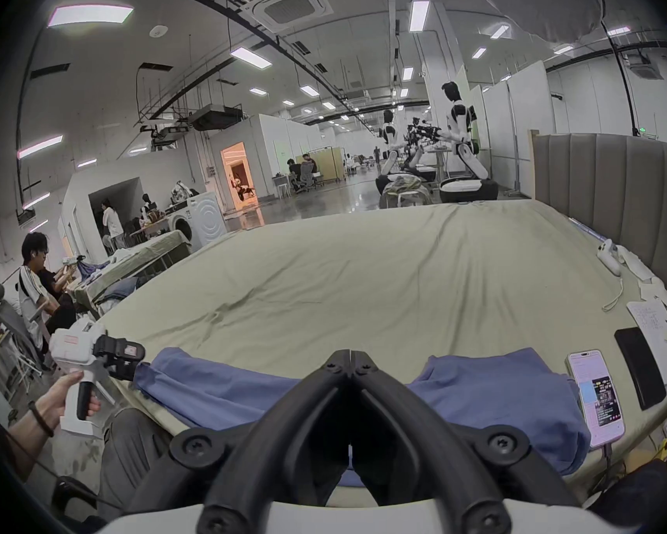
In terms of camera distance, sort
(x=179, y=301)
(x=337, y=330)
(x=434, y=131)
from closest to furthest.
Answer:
(x=337, y=330) < (x=179, y=301) < (x=434, y=131)

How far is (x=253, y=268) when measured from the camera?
0.73 metres

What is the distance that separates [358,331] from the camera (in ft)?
1.21

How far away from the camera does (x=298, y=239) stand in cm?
90.6

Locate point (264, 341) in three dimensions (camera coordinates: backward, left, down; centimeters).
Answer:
(-39.0, 12.9, 13.8)

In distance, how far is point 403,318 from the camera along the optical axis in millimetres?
368

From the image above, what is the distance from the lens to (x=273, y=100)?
6.16 metres

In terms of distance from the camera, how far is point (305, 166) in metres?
6.48

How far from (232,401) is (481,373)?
1.135 ft

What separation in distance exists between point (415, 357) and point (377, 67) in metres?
8.51

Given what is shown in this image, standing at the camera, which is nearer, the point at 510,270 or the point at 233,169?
the point at 510,270

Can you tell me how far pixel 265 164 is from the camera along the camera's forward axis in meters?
6.43

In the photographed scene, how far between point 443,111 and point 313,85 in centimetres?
445.8

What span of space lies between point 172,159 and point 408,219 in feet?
26.37

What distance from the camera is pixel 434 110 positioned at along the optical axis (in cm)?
432.7

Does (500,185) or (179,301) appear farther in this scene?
(500,185)

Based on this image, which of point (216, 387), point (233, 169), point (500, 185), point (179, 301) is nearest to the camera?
point (216, 387)

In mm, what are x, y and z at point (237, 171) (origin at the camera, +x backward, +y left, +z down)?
(-6694, 3332, -3232)

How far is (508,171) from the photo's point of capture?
2.58 m

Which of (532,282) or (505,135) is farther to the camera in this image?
(505,135)

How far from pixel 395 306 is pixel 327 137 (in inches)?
307.17

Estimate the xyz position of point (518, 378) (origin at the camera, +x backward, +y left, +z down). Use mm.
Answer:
(-191, -231, 144)

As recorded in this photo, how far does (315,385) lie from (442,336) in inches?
11.63
